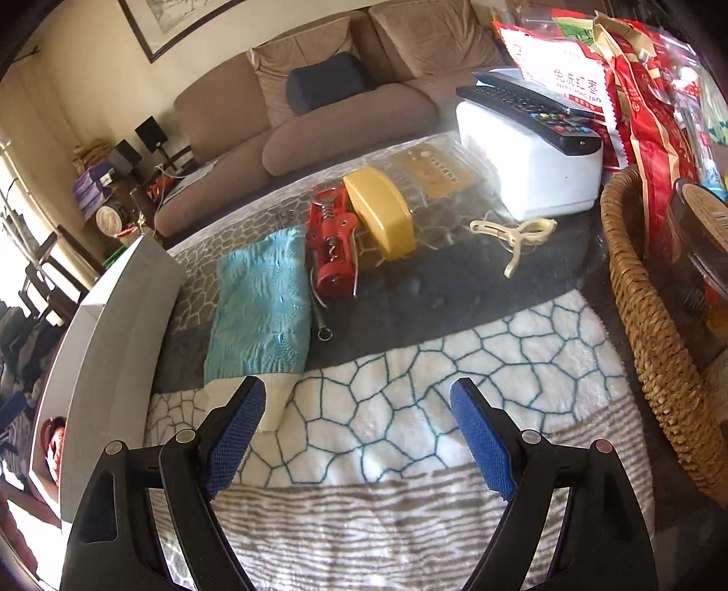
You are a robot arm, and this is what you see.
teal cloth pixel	<262, 300>
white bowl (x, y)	white bowl not visible
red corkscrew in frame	true
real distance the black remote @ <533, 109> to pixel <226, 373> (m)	0.349
